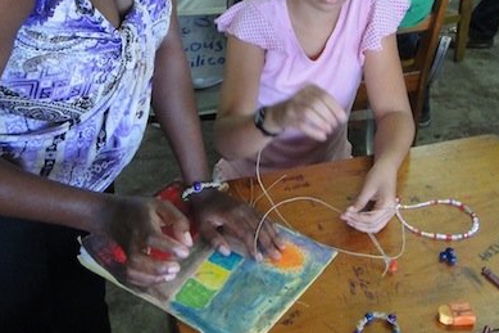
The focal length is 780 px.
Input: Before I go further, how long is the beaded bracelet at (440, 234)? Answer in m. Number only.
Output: 0.11
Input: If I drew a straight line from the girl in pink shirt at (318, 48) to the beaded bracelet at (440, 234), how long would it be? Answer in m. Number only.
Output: 0.47
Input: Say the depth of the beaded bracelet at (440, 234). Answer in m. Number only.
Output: 1.04
